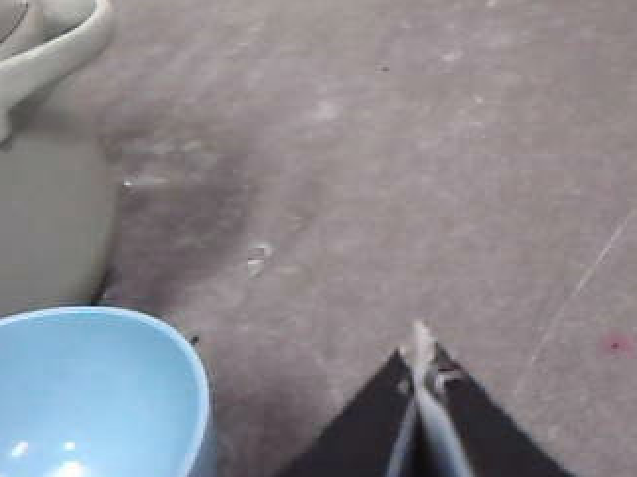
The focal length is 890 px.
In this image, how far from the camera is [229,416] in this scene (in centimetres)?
31.8

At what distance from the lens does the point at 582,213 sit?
364mm

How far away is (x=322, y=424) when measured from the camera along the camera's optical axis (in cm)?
30.4

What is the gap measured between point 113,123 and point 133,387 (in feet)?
0.926

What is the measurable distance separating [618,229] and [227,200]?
18.8 cm

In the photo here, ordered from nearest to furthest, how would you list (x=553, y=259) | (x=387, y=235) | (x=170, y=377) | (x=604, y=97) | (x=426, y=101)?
(x=170, y=377) < (x=553, y=259) < (x=387, y=235) < (x=604, y=97) < (x=426, y=101)

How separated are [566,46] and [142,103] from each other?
25.8 cm

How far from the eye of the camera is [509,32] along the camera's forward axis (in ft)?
1.740

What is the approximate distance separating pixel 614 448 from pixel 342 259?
148mm

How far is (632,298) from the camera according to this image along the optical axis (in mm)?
315

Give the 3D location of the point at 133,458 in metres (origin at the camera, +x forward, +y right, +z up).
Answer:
(0.290, -0.057, -0.068)

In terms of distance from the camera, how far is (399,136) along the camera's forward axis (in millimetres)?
452

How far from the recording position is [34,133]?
0.320 m

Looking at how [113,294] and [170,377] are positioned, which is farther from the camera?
[113,294]

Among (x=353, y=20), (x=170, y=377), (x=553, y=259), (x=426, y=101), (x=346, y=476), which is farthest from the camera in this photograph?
(x=353, y=20)

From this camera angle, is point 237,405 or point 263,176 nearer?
point 237,405

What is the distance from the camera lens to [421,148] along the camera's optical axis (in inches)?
17.23

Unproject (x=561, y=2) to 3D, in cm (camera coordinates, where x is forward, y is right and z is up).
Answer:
(55.2, 15.5, 15.1)

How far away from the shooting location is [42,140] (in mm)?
323

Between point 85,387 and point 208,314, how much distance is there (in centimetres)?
7.9

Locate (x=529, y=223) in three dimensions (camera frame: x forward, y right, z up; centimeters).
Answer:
(36.6, 8.8, 0.6)

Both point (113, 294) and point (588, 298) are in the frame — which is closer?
point (588, 298)

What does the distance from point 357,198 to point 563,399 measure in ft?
0.523
